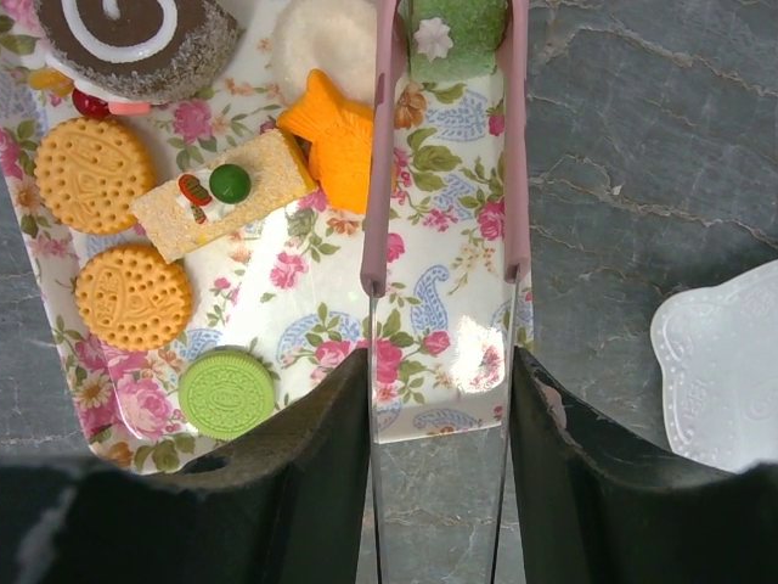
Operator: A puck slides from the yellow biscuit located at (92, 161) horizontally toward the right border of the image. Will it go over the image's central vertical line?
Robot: yes
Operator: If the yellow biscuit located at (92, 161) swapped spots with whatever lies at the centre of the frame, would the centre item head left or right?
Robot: left
